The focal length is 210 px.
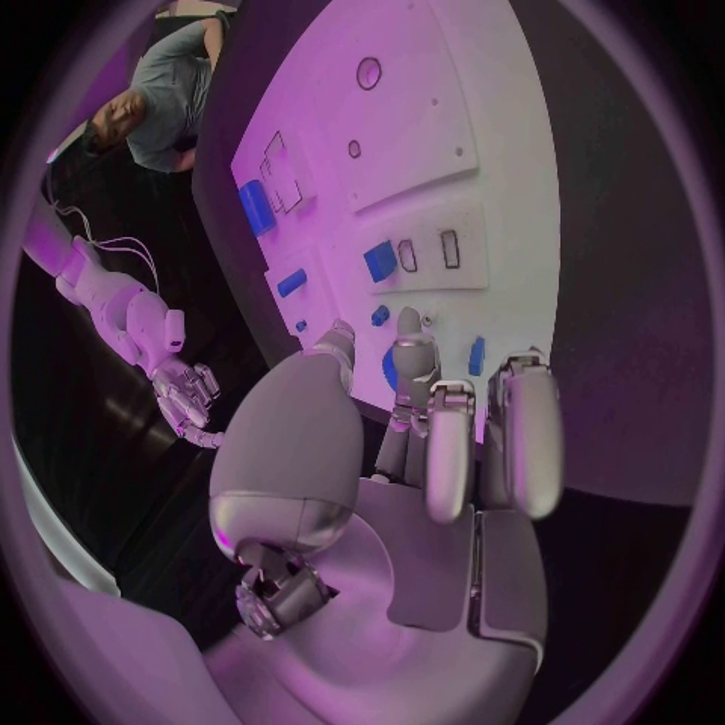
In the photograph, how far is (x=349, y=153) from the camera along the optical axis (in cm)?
13.4

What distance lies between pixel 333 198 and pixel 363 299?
92 mm

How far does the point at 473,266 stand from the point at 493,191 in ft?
0.149

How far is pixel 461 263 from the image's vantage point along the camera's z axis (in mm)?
134

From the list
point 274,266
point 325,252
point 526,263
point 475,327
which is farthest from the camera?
point 274,266

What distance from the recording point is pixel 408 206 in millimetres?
139

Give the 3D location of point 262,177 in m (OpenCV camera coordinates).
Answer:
(-0.133, -0.191, 0.201)

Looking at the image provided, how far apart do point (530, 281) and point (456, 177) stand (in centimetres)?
7.7

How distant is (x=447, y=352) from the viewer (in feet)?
0.627

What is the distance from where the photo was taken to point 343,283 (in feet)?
0.745

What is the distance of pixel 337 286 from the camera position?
0.773 feet

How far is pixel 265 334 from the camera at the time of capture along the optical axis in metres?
0.497

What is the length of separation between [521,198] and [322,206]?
0.588 ft

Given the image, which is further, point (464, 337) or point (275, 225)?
point (275, 225)

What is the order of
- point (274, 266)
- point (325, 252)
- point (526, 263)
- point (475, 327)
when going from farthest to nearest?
point (274, 266) > point (325, 252) > point (475, 327) > point (526, 263)

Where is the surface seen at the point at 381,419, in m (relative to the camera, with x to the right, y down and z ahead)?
(0.026, 0.077, 0.350)

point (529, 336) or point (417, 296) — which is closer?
point (529, 336)

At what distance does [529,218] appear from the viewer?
0.093m

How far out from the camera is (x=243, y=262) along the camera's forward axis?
0.369 m

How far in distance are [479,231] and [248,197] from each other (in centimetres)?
26.1

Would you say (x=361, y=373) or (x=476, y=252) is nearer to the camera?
(x=476, y=252)

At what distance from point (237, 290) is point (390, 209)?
1.608ft

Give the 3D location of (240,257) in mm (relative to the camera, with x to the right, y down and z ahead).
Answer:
(-269, -182, 370)
